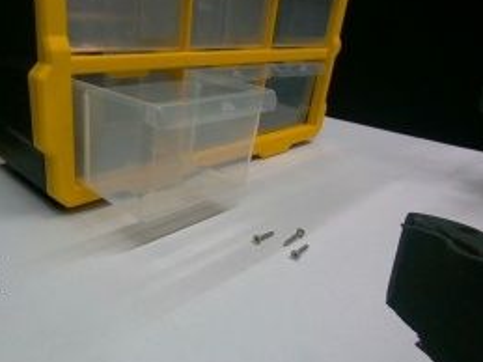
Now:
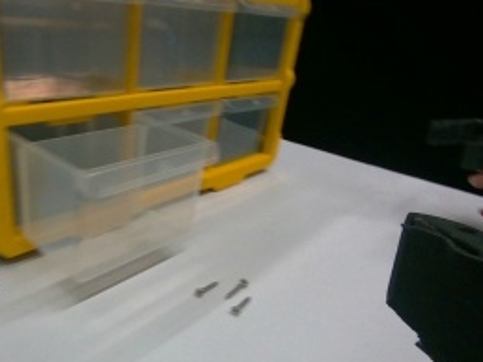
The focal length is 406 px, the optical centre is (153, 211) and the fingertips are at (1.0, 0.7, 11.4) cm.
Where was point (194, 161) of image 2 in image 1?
[253, 106]
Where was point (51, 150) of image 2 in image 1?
[116, 91]
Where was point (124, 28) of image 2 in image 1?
out of view
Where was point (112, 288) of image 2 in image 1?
[171, 235]
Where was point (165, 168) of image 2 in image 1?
[229, 108]
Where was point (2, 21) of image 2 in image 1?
out of view
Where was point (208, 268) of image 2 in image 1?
[262, 220]
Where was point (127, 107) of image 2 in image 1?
[182, 64]
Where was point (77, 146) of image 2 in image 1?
[137, 93]
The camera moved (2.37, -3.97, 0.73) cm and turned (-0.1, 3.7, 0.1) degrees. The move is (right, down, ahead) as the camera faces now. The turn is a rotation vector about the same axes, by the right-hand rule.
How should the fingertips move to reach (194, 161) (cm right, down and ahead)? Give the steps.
Same point in image 1: (253, 106)
Lens distortion: small
Without the rotation = (253, 106) rotated by (0.1, -3.7, -0.1) degrees = (225, 107)
Shift in y = 107 − 161 = -54 px
Pixels from centre = 107 − 211 = -104 px
Depth = (focal length × move down − pixels from centre × move ahead) / shift = (406 × (-3.97) − (-104) × 0.73) / (-54) = (-1611.82 − (-75.92)) / (-54) = -1535.9 / (-54) = 28.4 cm
Right of the camera = (x − centre x) × depth / focal length = (194 − 153) × 28.4 / 406 = 2.9 cm
Down from the camera = (y − centre y) × depth / focal length = (161 − 211) × 28.4 / 406 = -3.5 cm
Offset = (right, down, depth) − fingertips = (2.9, -3.5, 28.4) − (1.0, 0.7, 11.4) = (1.9, -4.2, 17.0) cm
Between the fingers? no
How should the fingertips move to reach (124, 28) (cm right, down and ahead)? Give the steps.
Same point in image 1: out of view, so can't triangulate
Depth by eye ≈ 31.8 cm
Right of the camera = (x − centre x) × depth / focal length = (124 − 153) × 31.8 / 406 = -2.3 cm
Down from the camera = (y − centre y) × depth / focal length = (28 − 211) × 31.8 / 406 = -14.3 cm
Offset = (right, down, depth) − fingertips = (-2.3, -14.3, 31.8) − (1.0, 0.7, 11.4) = (-3.3, -15.0, 20.4) cm
Between the fingers? no
